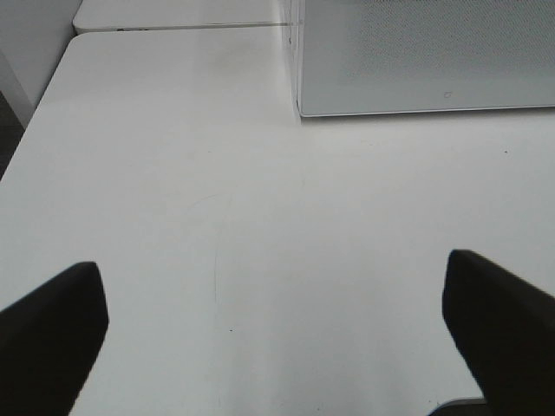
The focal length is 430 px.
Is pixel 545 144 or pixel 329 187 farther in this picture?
pixel 545 144

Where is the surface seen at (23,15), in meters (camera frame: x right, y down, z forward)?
(-0.337, -0.233, 0.578)

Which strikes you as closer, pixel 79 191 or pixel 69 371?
pixel 69 371

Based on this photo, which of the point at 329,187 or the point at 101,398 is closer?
the point at 101,398

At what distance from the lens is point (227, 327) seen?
1.219 ft

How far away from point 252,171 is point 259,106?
0.12m

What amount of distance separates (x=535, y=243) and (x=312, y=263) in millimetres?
217

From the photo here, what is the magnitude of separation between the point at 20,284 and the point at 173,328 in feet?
0.52

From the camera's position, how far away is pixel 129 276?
408 millimetres

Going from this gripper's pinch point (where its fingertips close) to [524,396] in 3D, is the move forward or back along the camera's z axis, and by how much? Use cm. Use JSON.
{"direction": "back", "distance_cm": 3.2}

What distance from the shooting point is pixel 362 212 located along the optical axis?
449 mm

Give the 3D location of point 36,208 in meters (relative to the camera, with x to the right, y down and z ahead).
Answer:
(-0.258, 0.021, 0.466)

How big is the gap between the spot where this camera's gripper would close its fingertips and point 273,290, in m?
0.28

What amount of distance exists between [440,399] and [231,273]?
0.662ft

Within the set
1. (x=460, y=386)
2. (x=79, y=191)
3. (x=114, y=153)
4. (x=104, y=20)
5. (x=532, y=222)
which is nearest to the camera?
(x=460, y=386)

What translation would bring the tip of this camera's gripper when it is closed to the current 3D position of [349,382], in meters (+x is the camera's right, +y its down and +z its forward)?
(0.058, 0.120, 0.218)

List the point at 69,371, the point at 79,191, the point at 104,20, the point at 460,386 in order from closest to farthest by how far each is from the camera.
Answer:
the point at 69,371 < the point at 460,386 < the point at 79,191 < the point at 104,20

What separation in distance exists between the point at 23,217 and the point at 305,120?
1.115 feet

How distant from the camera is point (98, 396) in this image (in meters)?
0.34

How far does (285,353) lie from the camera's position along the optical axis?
0.36m

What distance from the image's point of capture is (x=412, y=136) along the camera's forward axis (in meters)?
0.52

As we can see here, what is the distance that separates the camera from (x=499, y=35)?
0.46m

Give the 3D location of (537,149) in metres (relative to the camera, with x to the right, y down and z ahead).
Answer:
(0.303, -0.046, 0.501)

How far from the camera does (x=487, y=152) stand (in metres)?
0.50

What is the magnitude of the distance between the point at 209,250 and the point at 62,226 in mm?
160

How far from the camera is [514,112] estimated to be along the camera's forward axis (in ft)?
1.79

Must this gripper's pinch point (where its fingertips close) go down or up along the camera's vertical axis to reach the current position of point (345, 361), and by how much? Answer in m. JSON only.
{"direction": "down", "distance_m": 0.109}
